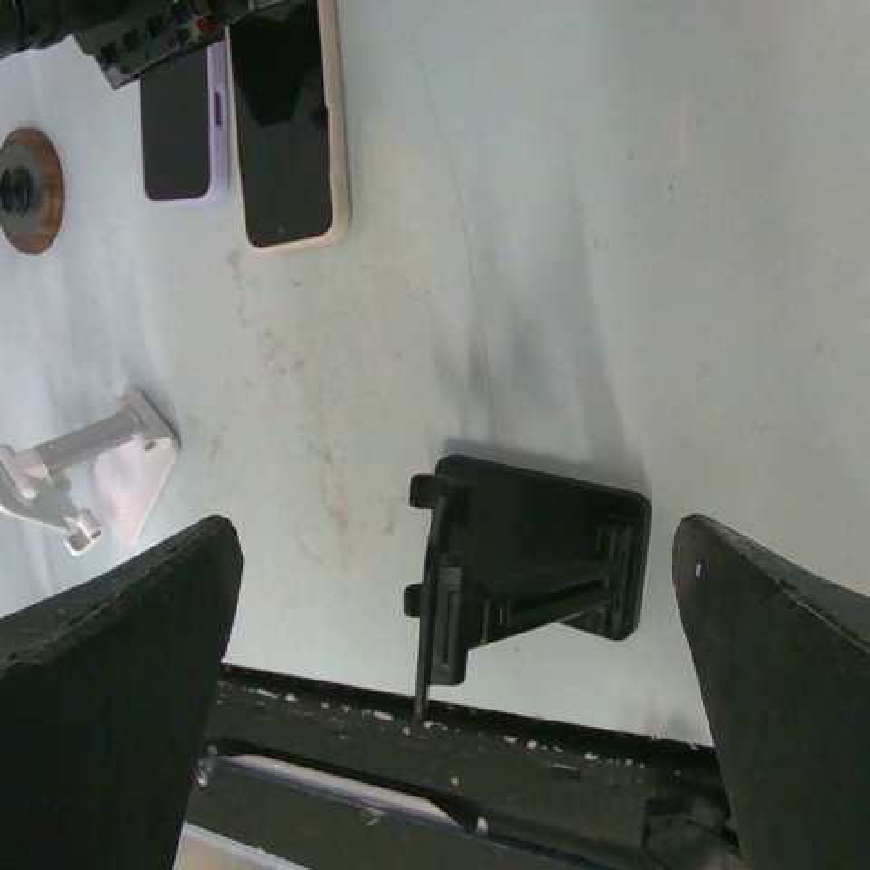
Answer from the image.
**Question:** Which direction, right or left, would a camera pan that heads away from the phone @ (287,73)?
**Answer:** right

**Question:** If you guide a person sharing the camera's view toward the phone by clock directions, with 12 straight ahead, is it closer to 9 o'clock or 3 o'clock?
**Answer:** 9 o'clock

